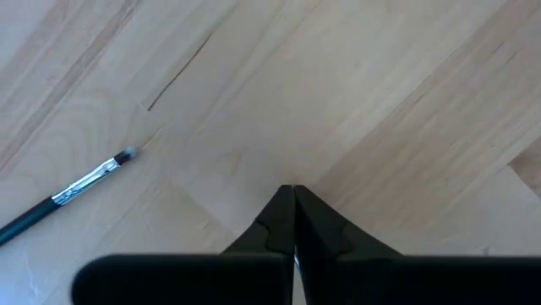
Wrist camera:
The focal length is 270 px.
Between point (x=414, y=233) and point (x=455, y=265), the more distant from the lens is point (x=414, y=233).
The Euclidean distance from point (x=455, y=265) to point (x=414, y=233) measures 8.5 centimeters.
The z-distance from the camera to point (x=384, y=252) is 5.9 centimeters.
